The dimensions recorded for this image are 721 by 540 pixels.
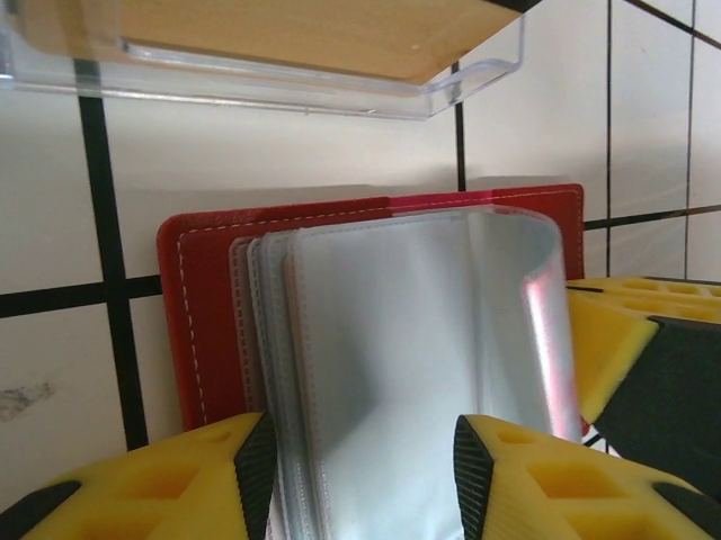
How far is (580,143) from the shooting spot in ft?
0.595

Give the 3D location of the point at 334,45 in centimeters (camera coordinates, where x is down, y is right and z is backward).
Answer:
(-4.5, -0.5, -8.7)

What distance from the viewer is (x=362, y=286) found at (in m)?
0.101

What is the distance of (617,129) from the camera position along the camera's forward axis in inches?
7.88

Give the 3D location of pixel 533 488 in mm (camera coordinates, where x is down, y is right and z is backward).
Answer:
(30, 24, -62)

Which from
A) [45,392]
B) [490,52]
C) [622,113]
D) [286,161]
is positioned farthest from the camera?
[622,113]

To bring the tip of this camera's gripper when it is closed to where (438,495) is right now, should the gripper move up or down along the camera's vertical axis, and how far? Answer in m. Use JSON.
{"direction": "down", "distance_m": 0.026}

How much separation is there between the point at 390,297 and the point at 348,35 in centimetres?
5.6

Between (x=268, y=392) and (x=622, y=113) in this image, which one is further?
(x=622, y=113)

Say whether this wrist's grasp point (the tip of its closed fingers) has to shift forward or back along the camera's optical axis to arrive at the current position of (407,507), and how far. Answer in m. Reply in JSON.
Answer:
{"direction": "forward", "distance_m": 0.021}

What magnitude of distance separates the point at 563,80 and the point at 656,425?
127 mm

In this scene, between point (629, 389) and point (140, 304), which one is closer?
point (140, 304)

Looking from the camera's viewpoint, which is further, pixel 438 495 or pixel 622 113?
pixel 622 113

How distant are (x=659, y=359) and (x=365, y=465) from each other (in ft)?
0.266

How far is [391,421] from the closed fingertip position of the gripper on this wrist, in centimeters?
1.7

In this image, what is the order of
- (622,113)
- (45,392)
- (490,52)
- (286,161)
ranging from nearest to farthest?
(45,392) → (286,161) → (490,52) → (622,113)

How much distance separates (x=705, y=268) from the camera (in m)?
0.285

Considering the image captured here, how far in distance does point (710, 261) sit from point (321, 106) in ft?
0.996

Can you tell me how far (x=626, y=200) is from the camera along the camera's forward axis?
8.29 inches

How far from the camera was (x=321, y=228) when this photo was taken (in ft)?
0.306

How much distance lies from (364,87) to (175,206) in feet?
0.180

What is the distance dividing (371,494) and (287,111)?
0.305 ft

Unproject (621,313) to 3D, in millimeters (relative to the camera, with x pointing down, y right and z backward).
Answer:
(11, 72, -122)

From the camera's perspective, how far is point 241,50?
3.26 inches

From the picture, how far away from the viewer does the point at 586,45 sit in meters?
0.179

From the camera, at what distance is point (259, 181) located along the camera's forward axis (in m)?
0.100

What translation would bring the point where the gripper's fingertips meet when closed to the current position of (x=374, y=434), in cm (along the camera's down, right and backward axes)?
(0.5, 0.2, -1.3)
